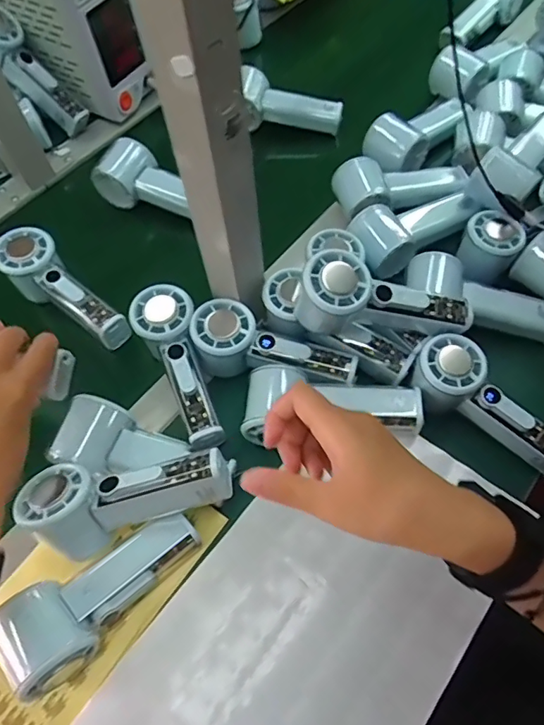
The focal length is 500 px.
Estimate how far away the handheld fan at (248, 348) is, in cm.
46.4
